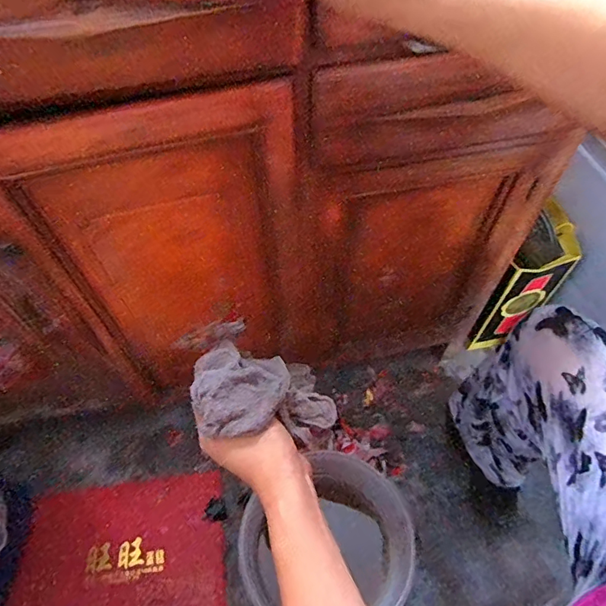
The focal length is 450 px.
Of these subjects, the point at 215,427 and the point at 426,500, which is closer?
the point at 215,427

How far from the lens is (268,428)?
394 millimetres

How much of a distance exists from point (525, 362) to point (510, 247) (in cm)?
25.6

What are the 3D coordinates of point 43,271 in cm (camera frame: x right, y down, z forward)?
(-31.1, -3.8, 53.0)

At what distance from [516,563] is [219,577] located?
1.798ft

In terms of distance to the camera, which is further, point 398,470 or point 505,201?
point 398,470

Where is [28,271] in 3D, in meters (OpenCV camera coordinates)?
(-0.327, -0.039, 0.526)

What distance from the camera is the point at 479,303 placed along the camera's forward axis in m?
0.854

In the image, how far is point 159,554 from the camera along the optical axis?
0.863m

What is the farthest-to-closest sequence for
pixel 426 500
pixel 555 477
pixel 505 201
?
pixel 426 500 → pixel 505 201 → pixel 555 477

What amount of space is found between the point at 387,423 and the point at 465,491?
0.197m

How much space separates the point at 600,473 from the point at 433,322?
1.304ft

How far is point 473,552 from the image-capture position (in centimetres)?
86.0

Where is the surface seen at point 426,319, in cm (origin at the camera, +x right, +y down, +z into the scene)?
(23.4, 3.0, 86.0)

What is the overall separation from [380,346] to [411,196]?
1.232ft

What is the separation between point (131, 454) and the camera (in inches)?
36.79

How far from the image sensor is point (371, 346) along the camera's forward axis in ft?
2.889

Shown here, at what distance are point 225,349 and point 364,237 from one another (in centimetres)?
32.1

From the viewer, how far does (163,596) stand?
832mm

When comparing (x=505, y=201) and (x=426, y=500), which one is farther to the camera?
(x=426, y=500)

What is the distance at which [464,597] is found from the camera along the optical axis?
824 millimetres

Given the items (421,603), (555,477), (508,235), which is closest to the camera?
(555,477)

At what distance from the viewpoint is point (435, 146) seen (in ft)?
1.720
